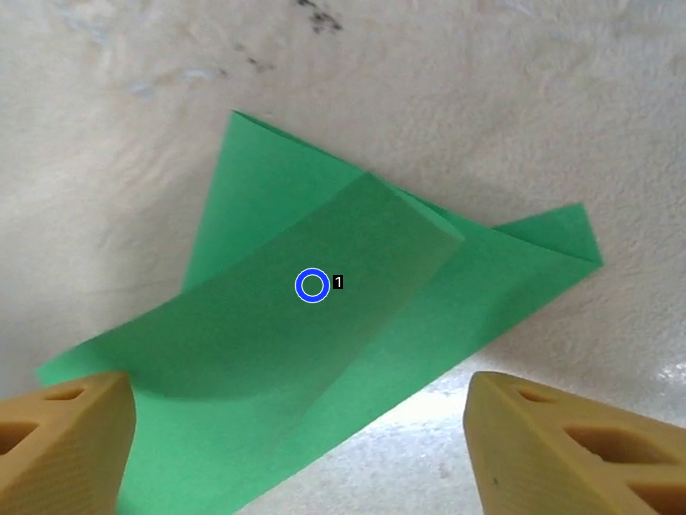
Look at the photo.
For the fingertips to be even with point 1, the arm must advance 21 mm.
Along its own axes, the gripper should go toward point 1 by 3 mm to the right and 11 mm up.
